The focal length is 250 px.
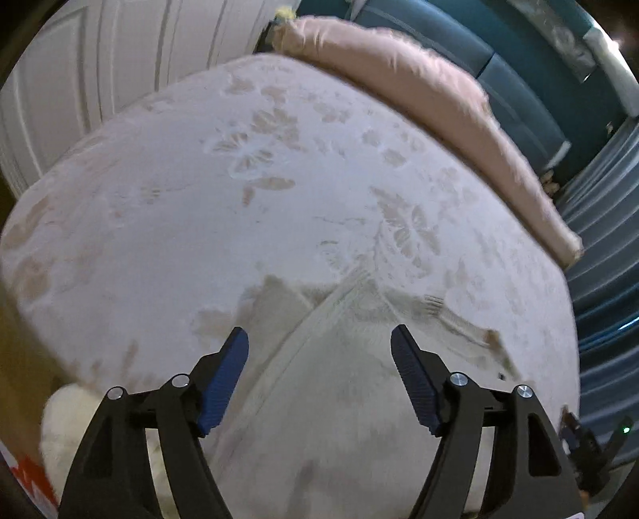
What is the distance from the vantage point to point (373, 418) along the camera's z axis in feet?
0.68

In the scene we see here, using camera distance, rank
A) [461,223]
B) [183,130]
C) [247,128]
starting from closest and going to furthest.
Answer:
1. [183,130]
2. [247,128]
3. [461,223]

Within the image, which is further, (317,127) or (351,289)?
(317,127)

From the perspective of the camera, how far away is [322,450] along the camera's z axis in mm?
176

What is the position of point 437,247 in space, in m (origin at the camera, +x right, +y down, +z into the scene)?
(0.192, -0.034, 0.376)

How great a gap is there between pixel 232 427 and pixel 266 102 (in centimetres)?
47.3

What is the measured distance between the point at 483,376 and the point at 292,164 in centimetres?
41.5

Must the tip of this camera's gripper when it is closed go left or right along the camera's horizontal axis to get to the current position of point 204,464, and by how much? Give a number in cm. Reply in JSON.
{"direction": "left", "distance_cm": 3.0}

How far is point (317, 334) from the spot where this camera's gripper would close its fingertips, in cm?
9.9

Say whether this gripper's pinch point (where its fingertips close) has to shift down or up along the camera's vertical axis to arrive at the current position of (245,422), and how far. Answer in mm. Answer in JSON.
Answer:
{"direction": "down", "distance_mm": 90}

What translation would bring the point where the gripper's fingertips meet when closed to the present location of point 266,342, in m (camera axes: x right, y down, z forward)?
(-0.046, 0.030, 0.072)

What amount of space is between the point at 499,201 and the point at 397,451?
2.821ft

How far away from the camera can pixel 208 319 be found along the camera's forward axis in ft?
0.62

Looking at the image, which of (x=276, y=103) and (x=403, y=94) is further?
(x=403, y=94)

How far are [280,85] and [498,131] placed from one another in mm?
740

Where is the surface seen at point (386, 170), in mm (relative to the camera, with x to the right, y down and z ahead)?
(120, -178, 416)

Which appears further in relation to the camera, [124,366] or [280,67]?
[280,67]

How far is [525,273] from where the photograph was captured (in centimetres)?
54.0

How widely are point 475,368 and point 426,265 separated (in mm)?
172

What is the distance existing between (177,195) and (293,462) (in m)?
0.28

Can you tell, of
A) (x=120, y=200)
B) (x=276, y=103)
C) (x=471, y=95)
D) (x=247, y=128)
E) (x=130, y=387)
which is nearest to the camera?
(x=130, y=387)

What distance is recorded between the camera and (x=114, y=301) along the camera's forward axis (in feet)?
0.51

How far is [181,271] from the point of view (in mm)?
195

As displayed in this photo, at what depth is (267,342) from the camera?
20.3cm

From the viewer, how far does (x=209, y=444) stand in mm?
145

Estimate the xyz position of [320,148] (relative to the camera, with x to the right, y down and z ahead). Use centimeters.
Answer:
(-0.1, -19.1, 36.2)

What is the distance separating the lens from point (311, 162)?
335 mm
